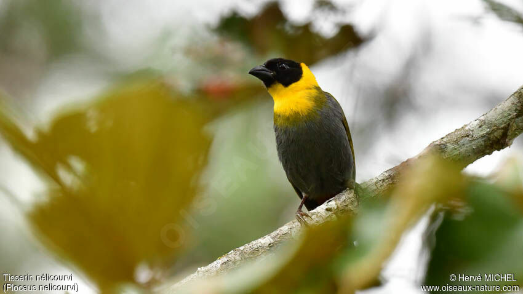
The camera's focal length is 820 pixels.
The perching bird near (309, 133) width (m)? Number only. 0.046
